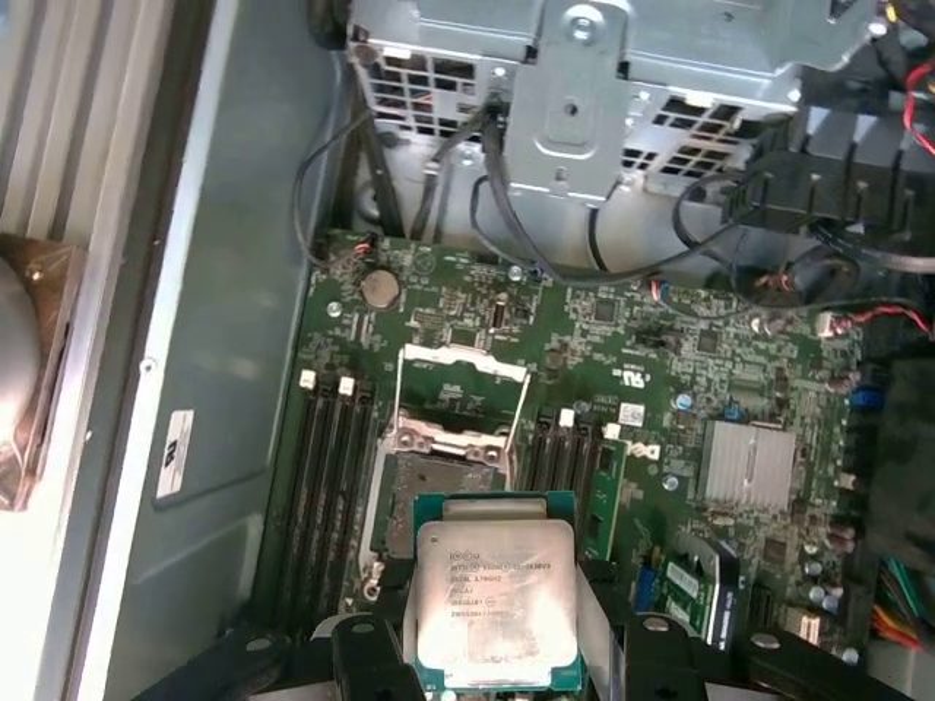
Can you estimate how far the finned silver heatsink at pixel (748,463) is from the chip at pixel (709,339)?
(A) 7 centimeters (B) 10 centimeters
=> (A) 7 centimeters
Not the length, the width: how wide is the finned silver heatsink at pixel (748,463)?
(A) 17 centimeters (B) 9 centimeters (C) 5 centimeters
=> (C) 5 centimeters
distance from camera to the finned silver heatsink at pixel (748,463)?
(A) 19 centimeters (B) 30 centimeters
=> (B) 30 centimeters
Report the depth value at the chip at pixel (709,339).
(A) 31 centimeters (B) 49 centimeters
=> (A) 31 centimeters
